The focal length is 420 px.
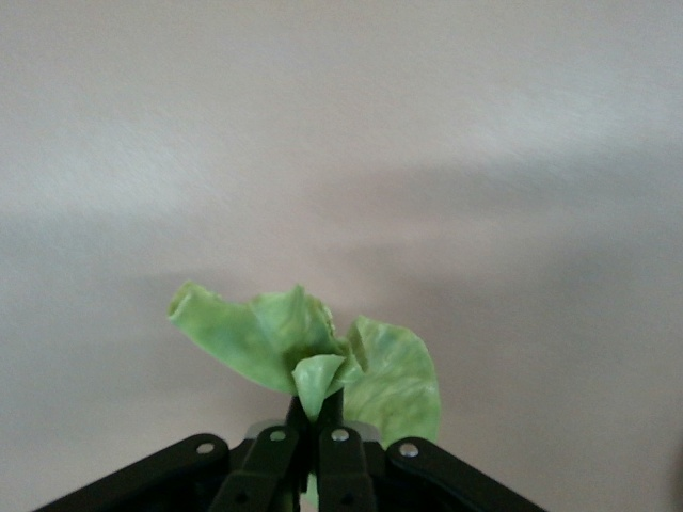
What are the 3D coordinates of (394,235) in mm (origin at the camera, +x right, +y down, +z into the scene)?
(30, -15, 248)

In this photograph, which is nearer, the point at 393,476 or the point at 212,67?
the point at 393,476

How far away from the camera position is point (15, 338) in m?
0.249

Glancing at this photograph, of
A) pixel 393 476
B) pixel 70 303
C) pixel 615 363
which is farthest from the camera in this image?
pixel 615 363

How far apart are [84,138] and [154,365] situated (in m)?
0.139

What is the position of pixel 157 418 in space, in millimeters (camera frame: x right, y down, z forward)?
(-120, 101, 262)

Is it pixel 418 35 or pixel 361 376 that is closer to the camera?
pixel 361 376

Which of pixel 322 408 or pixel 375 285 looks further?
pixel 375 285

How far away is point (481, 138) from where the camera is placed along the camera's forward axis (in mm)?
240

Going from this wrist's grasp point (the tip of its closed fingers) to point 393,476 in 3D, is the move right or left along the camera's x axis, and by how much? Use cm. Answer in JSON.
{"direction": "right", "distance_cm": 2.3}

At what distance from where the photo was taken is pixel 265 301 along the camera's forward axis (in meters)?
0.144

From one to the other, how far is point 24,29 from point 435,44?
22.1 cm

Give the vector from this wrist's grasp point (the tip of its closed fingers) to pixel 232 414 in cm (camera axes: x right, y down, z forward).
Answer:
(-6.2, 3.6, 10.0)

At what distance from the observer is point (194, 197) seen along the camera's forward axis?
23.8 cm

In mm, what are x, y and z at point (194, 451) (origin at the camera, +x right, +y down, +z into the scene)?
(-39, 50, 108)

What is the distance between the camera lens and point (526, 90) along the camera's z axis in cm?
23.6

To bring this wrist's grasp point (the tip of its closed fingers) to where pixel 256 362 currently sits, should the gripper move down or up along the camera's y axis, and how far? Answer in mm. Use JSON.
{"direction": "up", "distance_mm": 28}

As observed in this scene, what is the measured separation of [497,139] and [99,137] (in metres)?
0.227

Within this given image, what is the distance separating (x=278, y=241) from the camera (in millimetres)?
245

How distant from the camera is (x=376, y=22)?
8.90 inches

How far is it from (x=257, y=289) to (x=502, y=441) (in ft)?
0.628

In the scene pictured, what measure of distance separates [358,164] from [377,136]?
0.064 ft

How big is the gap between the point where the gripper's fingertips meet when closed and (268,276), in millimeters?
105

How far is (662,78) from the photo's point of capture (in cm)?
23.8

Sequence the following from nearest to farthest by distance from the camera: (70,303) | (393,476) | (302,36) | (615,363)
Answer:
(393,476) < (302,36) < (70,303) < (615,363)

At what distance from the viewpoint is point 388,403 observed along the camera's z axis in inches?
5.97

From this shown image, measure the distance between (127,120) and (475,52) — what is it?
0.651 feet
